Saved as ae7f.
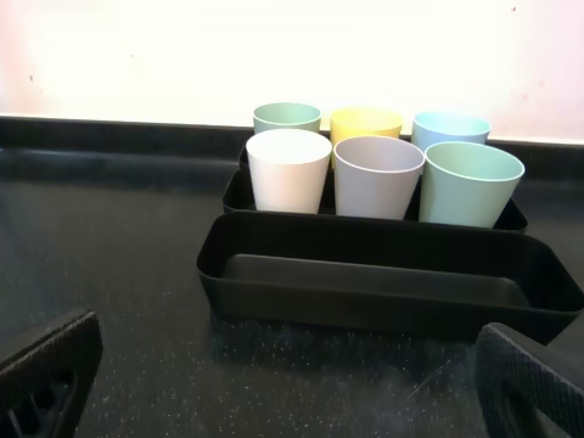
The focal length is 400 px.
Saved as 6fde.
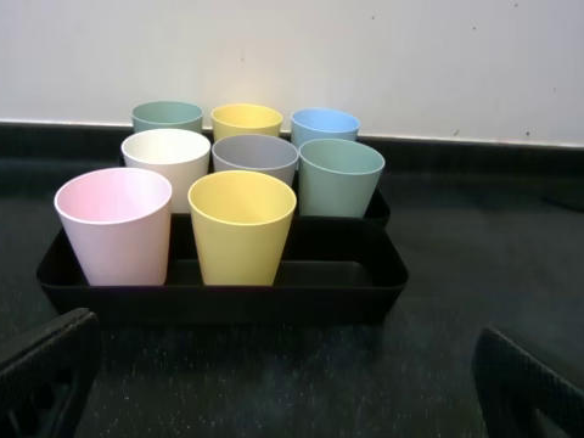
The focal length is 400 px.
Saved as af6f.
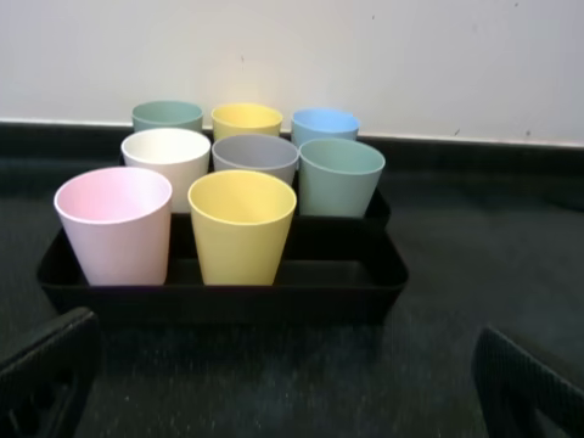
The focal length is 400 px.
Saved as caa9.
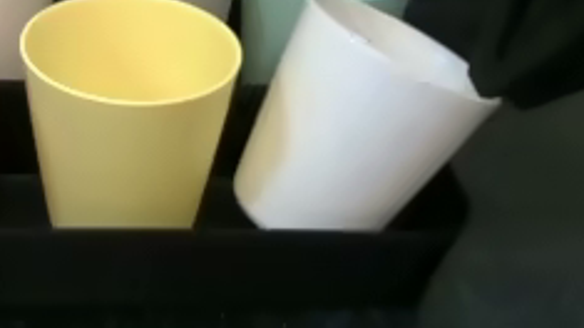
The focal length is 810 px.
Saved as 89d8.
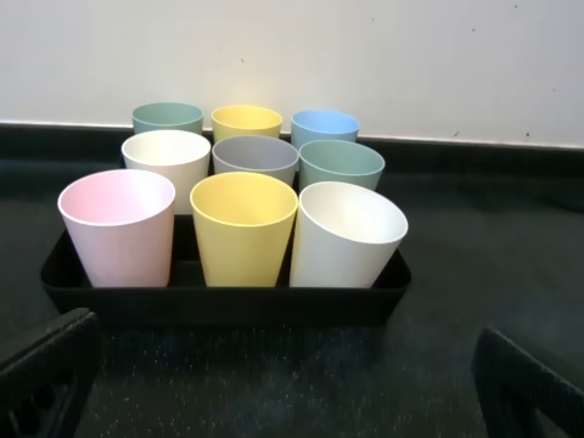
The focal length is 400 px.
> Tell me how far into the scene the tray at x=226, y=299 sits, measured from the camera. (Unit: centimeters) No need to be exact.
27 centimeters
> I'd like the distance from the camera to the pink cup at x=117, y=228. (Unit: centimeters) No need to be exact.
24 centimeters
